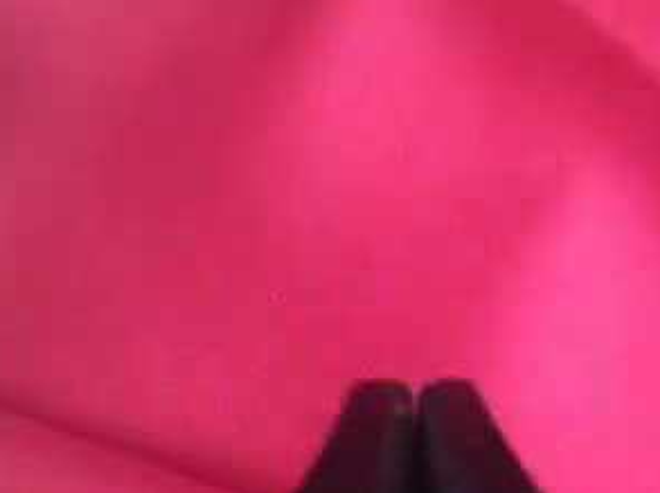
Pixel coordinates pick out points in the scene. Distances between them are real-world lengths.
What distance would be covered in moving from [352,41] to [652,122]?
0.174ft

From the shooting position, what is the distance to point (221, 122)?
187mm

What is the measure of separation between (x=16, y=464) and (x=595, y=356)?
9.6 cm

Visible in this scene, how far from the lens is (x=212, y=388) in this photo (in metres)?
0.19

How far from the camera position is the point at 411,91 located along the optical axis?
18.6cm

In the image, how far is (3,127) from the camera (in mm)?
188

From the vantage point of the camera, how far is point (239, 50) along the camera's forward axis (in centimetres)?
18.7

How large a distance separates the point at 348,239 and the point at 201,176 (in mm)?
27

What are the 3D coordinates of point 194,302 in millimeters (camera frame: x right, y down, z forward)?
(-22, 9, 188)

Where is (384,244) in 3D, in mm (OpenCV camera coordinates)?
(9, 0, 187)

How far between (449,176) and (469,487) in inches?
3.88

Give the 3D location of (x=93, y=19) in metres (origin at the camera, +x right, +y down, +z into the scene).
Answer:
(-0.040, -0.038, 0.188)

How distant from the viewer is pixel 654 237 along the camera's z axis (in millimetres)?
185

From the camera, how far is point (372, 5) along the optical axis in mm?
186

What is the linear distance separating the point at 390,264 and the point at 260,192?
2.5 cm

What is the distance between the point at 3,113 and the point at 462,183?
0.08 m

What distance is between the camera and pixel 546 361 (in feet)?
0.61

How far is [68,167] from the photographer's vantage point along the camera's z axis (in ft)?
0.62
